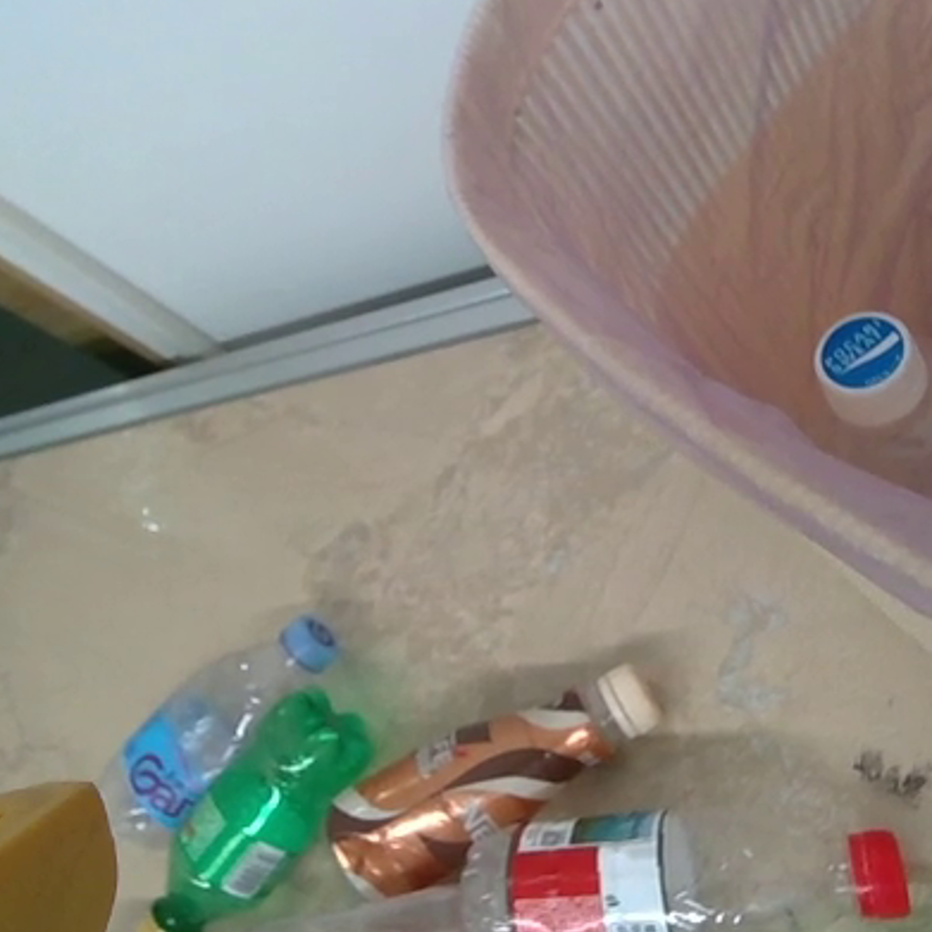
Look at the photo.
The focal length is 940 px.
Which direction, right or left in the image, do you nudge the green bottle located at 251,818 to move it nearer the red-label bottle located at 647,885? right
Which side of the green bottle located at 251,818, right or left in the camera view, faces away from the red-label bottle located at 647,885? left
